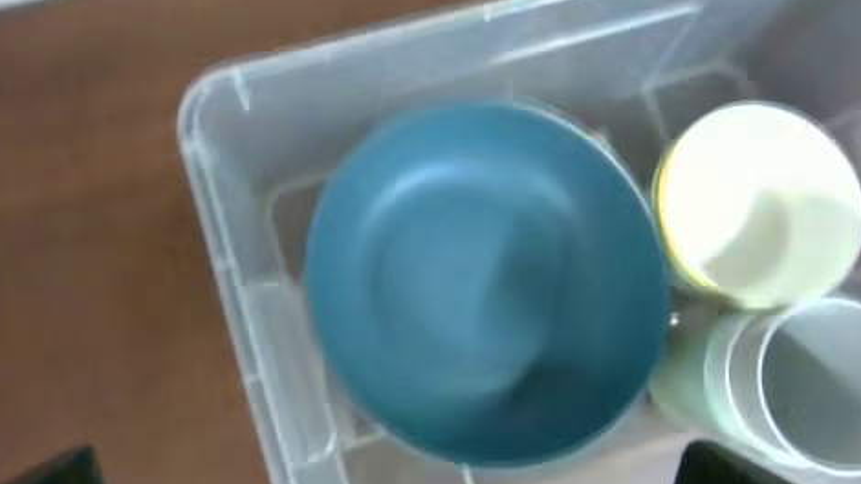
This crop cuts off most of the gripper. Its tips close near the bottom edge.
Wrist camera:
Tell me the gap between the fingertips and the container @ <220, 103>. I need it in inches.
Approximately 9.0 inches.
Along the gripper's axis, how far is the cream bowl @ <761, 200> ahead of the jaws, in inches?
Approximately 11.8 inches.
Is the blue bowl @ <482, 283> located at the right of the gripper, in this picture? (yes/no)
Yes.
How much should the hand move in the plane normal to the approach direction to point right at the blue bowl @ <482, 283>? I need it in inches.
Right by 2.1 inches; down by 4.0 inches.
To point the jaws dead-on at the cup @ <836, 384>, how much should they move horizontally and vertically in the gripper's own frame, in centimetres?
Right by 21.9 centimetres; down by 11.1 centimetres.
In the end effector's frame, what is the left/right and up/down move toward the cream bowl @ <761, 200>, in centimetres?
Right by 24.0 centimetres; down by 6.2 centimetres.
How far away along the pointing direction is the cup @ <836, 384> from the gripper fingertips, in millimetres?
Approximately 168 millimetres.
